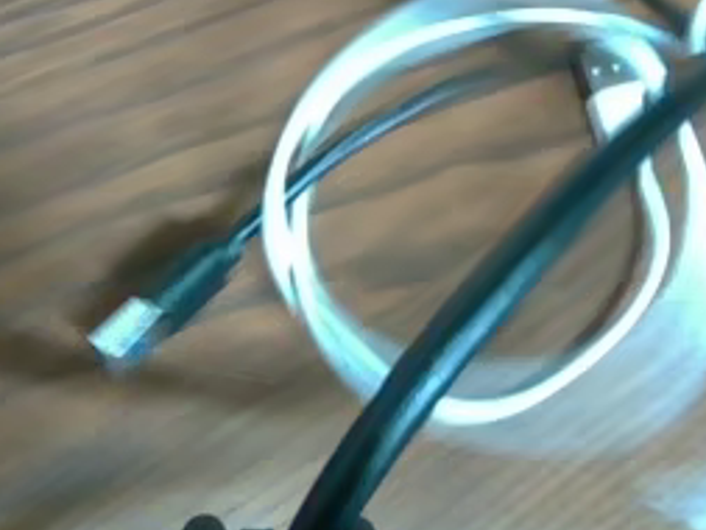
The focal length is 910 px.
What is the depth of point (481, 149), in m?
0.219
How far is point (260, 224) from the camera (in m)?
0.196
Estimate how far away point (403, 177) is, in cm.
21.1
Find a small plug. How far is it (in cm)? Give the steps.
Location: (152, 316)
Edges: (103, 358), (234, 245)
Apparent span = √((234 - 103)² + (358 - 245)²) = 173 px
Actual span ≈ 3.6 cm
Depth = focal length × actual span / apparent span = 910 × 3.6 / 173 = 18.9 cm
